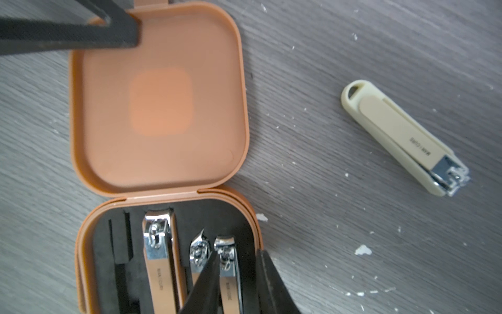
The position of the smaller clipper at (168, 290), relative to the small clipper at (426, 157) in the camera's left/right, up/down and forward/back directions, is 0.150 meters left, 0.072 meters down and 0.001 meters back.
To bring the tan case at (159, 128) to the horizontal middle of the image, push it to the right.
The vertical direction in the picture that takes the tan case at (159, 128) to the smaller clipper at (168, 290) is down.
